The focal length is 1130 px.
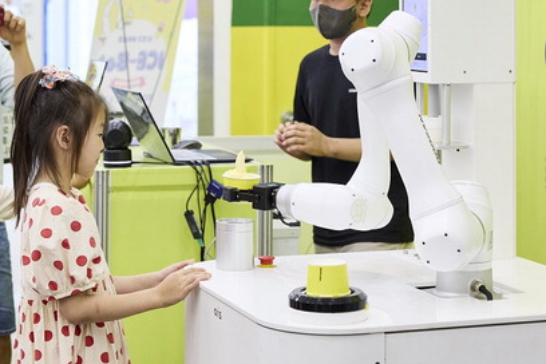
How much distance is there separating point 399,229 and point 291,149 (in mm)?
397

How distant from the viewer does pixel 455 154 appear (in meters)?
2.53

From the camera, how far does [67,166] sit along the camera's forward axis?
91.4 inches

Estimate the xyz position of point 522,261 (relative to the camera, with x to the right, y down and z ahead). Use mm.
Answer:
(551, 176, 2518)

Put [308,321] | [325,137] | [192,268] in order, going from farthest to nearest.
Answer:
[325,137] → [192,268] → [308,321]

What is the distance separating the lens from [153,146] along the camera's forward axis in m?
3.34

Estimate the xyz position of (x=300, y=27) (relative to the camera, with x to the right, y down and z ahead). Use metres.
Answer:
(0.12, -0.68, 4.97)

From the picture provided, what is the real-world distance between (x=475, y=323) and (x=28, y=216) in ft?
2.96

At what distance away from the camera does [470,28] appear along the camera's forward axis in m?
2.46

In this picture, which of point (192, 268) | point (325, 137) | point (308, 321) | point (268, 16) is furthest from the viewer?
point (268, 16)

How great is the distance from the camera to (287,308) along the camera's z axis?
6.56 ft

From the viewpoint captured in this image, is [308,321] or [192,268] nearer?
[308,321]

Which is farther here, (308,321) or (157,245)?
(157,245)

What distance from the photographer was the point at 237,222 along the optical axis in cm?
234

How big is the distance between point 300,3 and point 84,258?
2.93 meters

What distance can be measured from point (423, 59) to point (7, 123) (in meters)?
1.66

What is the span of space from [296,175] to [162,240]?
165 cm

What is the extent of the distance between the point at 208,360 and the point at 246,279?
0.60 feet

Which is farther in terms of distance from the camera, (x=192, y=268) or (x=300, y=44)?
(x=300, y=44)

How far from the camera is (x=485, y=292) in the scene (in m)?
2.13

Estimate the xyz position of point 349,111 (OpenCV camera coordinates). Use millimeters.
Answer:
(218, -200, 3205)

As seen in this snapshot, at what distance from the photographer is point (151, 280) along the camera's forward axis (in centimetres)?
244

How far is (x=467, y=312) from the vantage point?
2.01 meters
